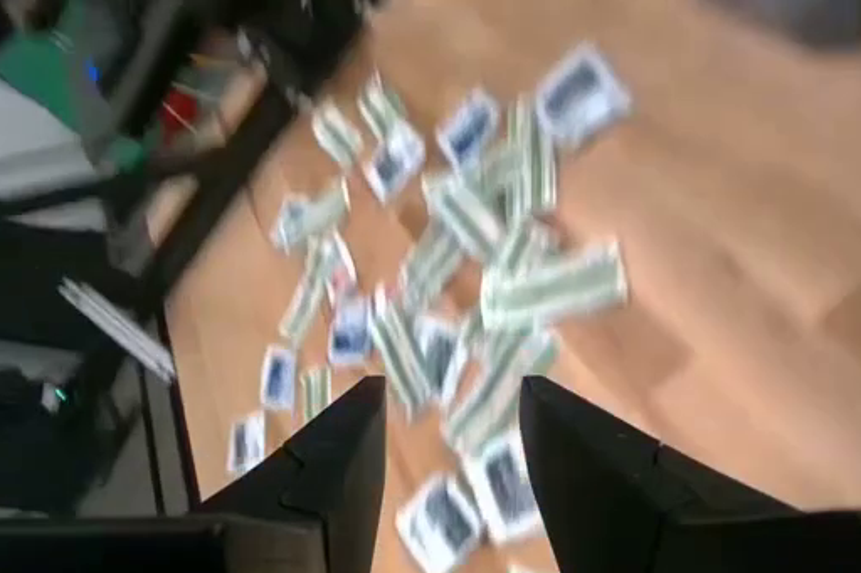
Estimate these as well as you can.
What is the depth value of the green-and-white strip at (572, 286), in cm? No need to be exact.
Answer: I'd say 31 centimetres.
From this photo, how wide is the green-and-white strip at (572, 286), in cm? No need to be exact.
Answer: 3 centimetres wide.
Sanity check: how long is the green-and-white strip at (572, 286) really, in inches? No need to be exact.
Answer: 3 inches or so.
